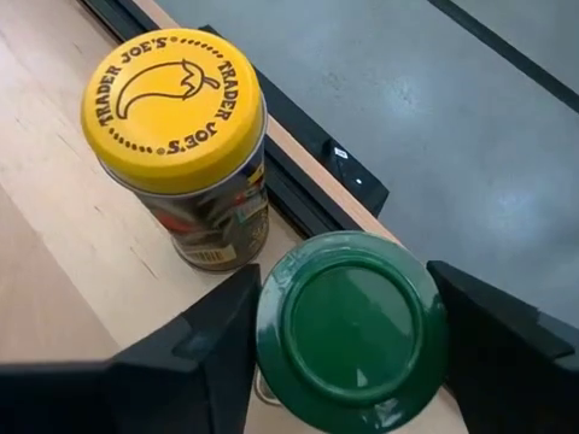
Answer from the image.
Is the yellow cap located at column 174, row 101's pixel x-coordinate less than half the image width?
Yes.

Would pushing the green-capped jar away from the yellow cap located at column 174, row 101 send it rightward in this image?
Yes.

